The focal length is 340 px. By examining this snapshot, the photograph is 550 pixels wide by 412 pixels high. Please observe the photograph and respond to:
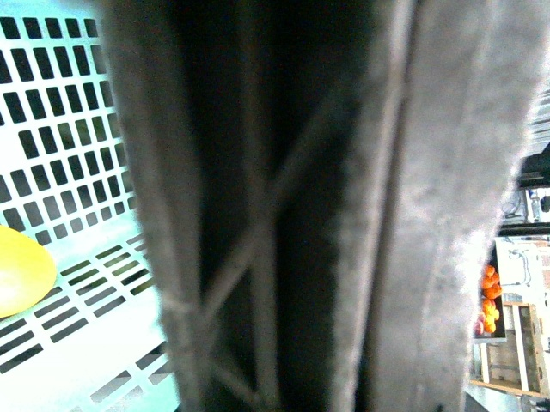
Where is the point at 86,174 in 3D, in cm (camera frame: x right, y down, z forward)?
(-15.9, -3.0, 28.7)

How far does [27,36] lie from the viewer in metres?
0.228

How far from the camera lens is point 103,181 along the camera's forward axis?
302 millimetres

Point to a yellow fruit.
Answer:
(19, 270)

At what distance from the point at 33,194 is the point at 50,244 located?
0.138 feet

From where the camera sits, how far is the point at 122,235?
318mm

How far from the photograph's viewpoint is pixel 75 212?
286mm

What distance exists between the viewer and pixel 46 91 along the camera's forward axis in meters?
0.247

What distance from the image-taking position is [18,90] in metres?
0.234

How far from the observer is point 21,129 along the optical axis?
24.2cm

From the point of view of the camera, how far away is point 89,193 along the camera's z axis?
0.294m

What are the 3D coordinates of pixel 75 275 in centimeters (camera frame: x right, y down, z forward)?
(-16.3, 5.3, 27.7)
